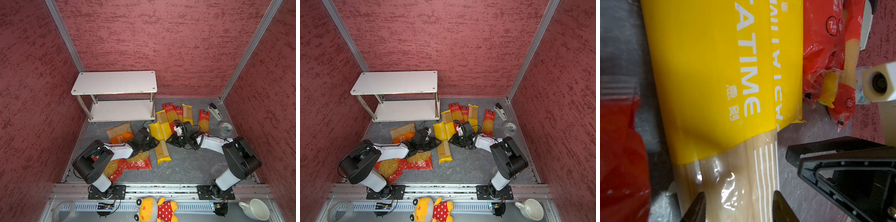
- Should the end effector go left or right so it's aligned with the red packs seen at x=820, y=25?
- right
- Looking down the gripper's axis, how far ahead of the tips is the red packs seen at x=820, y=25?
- approx. 130 mm
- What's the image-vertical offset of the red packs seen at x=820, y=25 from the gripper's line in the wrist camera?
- up: 87 mm
